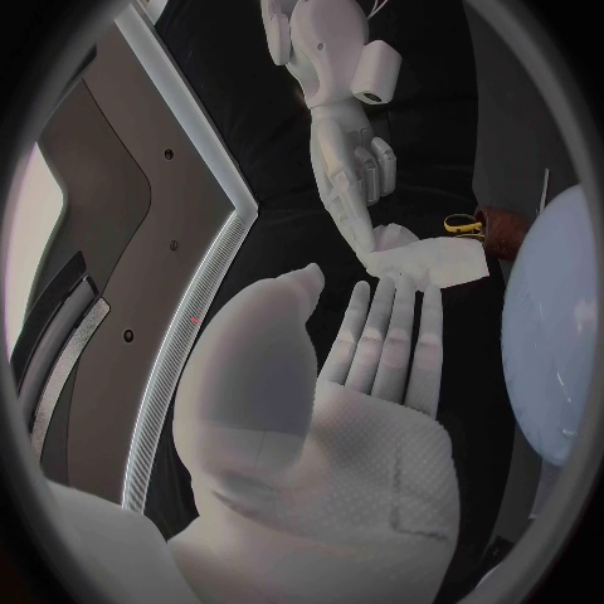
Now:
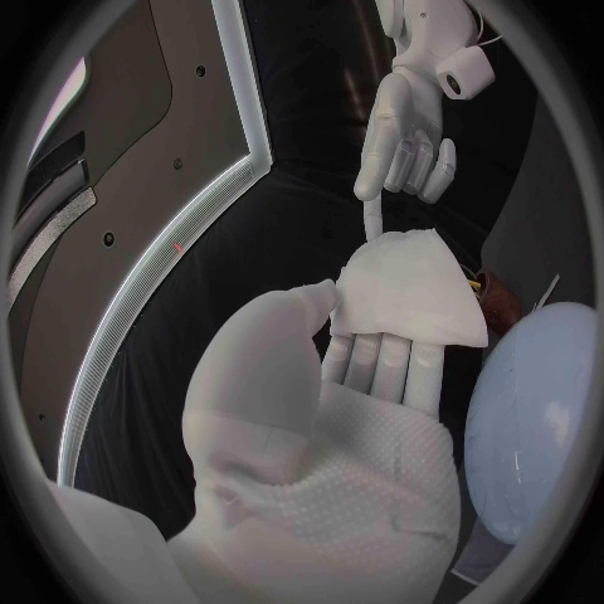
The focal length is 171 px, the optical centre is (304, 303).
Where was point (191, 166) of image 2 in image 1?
[187, 242]
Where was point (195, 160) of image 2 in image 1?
[188, 235]
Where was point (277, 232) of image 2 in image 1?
[281, 267]
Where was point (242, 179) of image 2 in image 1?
[235, 233]
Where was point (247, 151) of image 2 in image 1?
[232, 207]
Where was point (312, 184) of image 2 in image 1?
[300, 208]
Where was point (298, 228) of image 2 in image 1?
[299, 255]
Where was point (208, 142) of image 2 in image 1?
[195, 214]
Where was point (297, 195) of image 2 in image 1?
[289, 225]
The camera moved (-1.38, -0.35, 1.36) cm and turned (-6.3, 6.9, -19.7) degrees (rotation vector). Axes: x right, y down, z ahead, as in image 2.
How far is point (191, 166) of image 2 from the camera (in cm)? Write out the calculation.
In image 1: (187, 242)
Lens distortion: too large to triangulate
Estimated depth ≈ 86.0 cm
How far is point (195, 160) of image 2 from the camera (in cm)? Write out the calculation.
In image 1: (188, 235)
Lens distortion: too large to triangulate
Estimated depth ≈ 86.1 cm
